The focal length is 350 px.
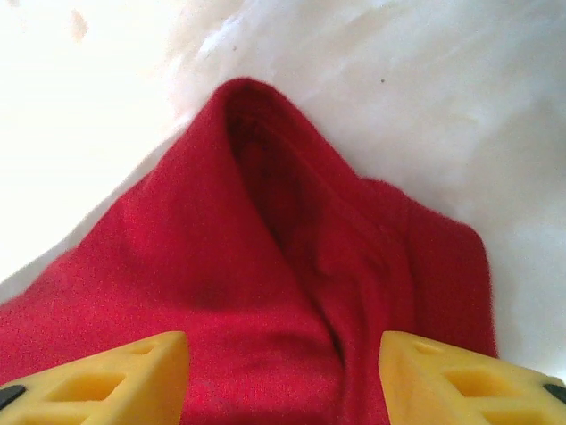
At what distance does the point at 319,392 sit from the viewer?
0.106 metres

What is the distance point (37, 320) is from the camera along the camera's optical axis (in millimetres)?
151

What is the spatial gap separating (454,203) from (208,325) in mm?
87

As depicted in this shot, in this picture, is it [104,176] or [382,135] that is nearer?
[382,135]

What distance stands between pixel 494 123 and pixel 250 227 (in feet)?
0.246

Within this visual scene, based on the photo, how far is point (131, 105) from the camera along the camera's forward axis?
5.57 inches

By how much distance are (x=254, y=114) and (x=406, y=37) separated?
50 millimetres

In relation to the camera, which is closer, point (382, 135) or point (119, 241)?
point (382, 135)

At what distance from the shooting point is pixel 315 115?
0.112 meters

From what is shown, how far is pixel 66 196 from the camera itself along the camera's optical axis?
157mm

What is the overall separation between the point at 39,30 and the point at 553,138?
20.6 cm

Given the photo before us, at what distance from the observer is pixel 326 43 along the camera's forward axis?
0.110m

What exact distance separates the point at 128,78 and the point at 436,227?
128 millimetres

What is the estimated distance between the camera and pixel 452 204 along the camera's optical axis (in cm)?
9.8

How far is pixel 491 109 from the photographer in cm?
9.4

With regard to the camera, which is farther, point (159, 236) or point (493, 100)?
point (159, 236)

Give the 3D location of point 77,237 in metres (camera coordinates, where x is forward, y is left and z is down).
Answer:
(0.155, 0.092, 0.011)

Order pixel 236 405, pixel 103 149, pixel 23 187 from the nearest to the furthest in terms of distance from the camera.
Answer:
1. pixel 236 405
2. pixel 103 149
3. pixel 23 187

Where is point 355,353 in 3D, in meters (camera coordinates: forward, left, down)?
(0.102, -0.021, 0.041)

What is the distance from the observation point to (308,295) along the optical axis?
11.0 centimetres

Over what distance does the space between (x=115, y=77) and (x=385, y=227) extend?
0.124 meters

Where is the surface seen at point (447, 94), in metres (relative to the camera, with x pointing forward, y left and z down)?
(0.098, -0.046, -0.033)

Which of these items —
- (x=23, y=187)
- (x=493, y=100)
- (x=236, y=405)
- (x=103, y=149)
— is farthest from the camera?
(x=23, y=187)
